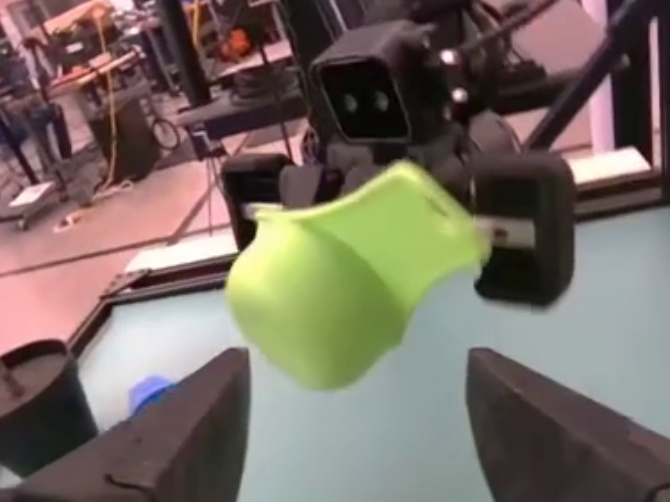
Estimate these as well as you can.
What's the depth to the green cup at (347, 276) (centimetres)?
14.1 centimetres
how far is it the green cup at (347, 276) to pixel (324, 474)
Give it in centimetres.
35.4 centimetres
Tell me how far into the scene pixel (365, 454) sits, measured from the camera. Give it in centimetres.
45.8 centimetres
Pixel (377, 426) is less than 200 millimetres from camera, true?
Nope
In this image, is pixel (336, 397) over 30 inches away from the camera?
Nope
